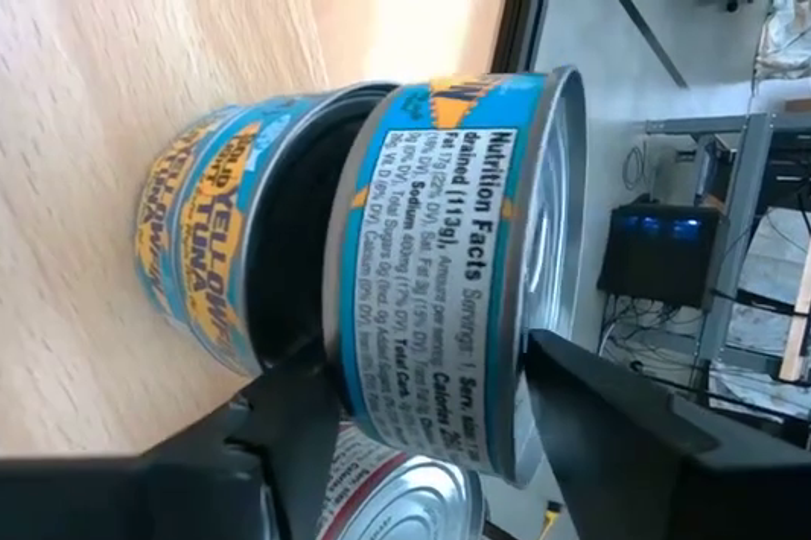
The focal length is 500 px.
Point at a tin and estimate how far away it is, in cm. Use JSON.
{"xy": [454, 230], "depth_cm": 8.5}
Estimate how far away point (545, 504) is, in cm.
262.9
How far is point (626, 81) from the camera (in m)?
2.528
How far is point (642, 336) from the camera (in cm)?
287.1
